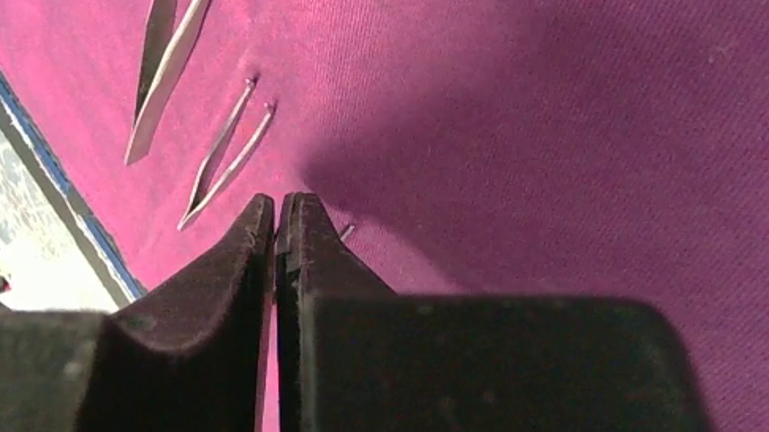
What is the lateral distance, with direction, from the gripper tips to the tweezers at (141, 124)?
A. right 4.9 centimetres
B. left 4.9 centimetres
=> B
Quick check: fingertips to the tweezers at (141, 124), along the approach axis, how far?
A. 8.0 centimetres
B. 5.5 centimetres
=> B
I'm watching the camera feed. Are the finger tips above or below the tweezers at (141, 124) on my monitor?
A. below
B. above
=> A
